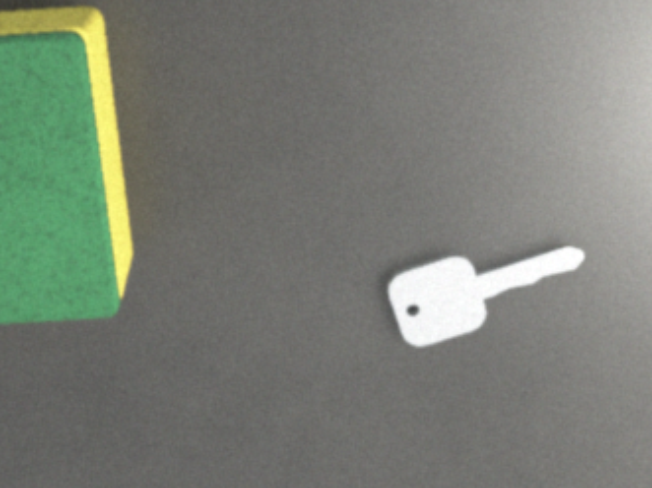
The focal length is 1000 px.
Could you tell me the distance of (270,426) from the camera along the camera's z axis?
0.288 metres

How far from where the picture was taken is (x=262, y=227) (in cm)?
26.3

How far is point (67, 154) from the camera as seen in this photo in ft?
0.708

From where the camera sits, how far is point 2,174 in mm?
216

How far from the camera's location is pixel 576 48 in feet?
0.821

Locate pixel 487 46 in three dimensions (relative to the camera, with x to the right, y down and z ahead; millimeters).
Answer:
(39, -48, 248)

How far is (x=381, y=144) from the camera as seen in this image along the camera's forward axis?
25.6 centimetres

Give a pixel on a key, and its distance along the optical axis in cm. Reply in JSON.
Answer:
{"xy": [461, 290], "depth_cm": 27.1}

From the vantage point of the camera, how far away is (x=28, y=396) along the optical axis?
0.912 ft

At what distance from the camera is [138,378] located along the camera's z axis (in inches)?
10.95
